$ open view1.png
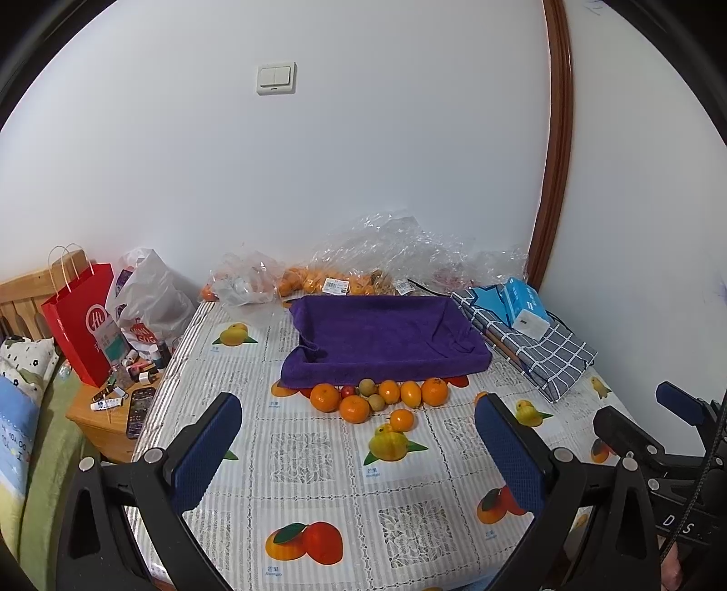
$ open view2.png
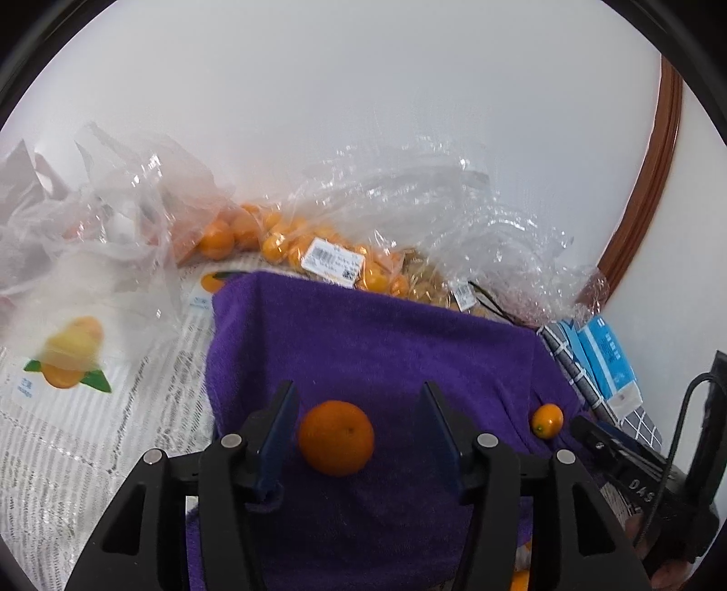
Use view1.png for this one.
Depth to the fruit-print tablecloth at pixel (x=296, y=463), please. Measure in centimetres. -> 30.4 cm.
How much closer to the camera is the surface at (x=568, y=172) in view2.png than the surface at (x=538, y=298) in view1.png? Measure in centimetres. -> 23.0 cm.
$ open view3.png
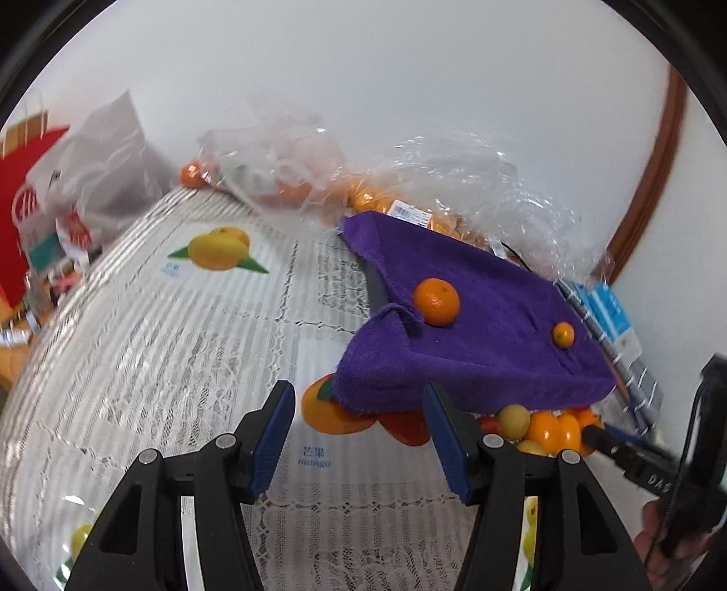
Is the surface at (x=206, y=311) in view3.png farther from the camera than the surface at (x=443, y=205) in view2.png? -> No.
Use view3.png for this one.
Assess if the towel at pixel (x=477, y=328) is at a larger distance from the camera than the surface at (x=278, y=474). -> Yes.
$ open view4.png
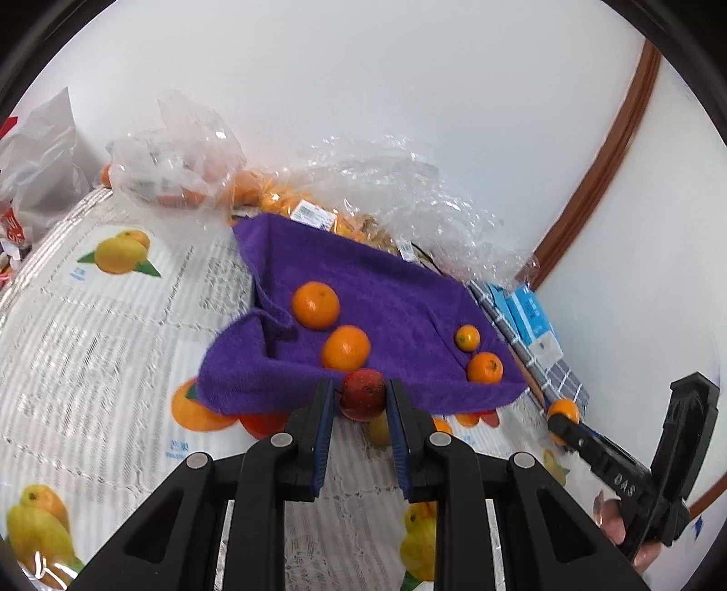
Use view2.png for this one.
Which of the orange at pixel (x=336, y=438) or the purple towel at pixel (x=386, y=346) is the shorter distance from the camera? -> The orange.
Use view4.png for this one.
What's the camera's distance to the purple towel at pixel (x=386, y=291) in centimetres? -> 36.0 cm.
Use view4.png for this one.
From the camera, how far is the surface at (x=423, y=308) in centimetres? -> 36.7 cm.
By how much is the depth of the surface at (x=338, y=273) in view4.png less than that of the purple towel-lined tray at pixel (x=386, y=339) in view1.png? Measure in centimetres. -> 19.3 cm.
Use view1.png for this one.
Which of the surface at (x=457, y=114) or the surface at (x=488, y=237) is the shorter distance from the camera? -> The surface at (x=457, y=114).
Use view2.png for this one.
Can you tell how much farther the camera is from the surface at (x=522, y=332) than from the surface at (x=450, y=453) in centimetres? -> 22.1 cm.
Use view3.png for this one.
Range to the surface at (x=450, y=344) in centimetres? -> 22.3 cm.
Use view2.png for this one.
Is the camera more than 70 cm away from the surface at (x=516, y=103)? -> No.
